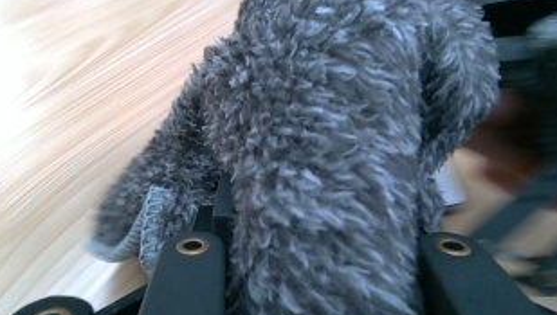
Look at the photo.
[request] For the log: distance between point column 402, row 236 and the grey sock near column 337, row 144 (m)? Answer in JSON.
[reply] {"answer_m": 0.021}
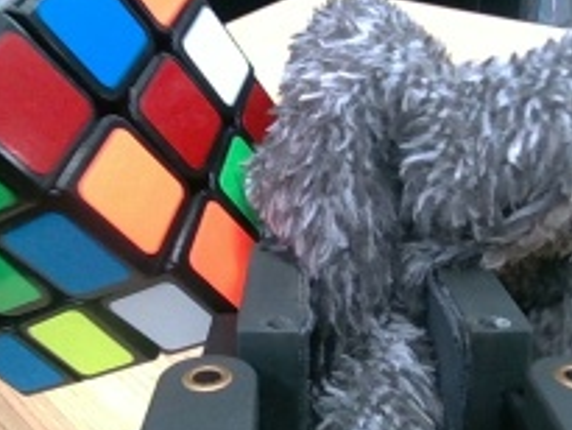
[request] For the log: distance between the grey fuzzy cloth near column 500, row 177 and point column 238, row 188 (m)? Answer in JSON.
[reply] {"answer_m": 0.043}
